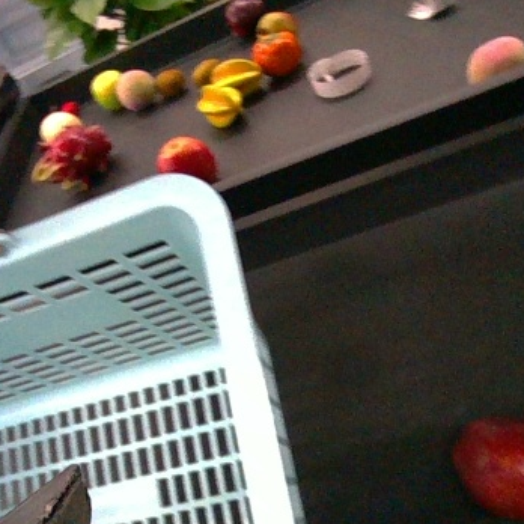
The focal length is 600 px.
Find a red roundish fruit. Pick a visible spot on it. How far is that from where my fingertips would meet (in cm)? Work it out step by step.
Where the fingertips would meet: at (315, 477), depth ≈ 10.0 cm
Red roundish fruit: at (514, 467), depth ≈ 45.4 cm
Forward = object depth − fingertip depth = 45.4 − 10.0 = 35.4 cm
Right of the fingertips ≈ 17.9 cm
Down from the fingertips ≈ 7.2 cm
Straight-line distance = √(forward² + right² + down²) = √(35.4² + 17.9² + 7.2²) = 40.3 cm
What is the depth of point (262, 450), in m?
0.255
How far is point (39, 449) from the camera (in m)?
0.537
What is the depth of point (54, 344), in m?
0.439
